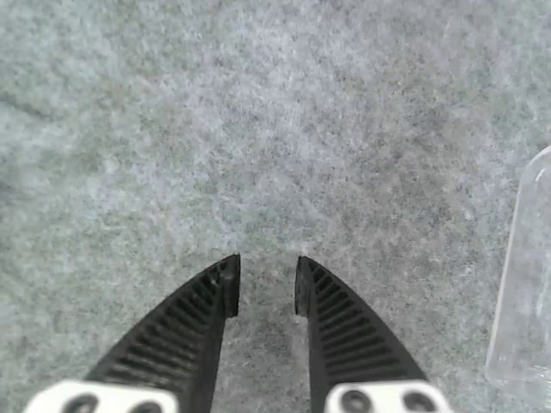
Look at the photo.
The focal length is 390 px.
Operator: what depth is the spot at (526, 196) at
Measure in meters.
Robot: 0.176 m
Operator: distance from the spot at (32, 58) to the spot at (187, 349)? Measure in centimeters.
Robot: 12.1 cm
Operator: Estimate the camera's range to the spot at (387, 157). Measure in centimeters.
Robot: 16.5 cm
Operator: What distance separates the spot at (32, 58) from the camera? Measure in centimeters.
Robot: 13.9 cm
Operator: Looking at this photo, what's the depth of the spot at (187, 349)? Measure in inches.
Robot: 3.4 in
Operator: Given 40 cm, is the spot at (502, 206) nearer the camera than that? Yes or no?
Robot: yes
